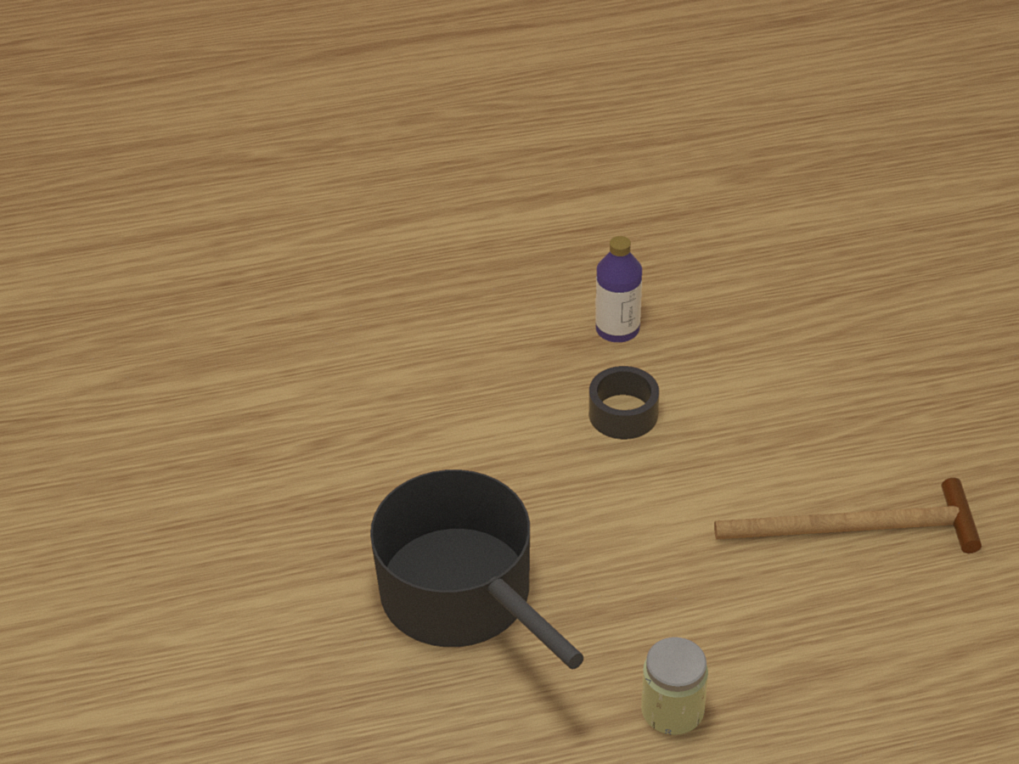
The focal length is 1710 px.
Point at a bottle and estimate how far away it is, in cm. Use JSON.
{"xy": [618, 293], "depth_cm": 245.8}
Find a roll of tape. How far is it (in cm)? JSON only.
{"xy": [623, 386], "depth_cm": 243.8}
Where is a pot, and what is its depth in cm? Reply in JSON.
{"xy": [458, 553], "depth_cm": 224.5}
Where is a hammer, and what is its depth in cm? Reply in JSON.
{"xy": [866, 520], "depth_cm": 224.4}
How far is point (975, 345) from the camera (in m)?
2.505
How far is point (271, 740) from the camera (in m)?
2.052
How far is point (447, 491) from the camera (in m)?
2.224
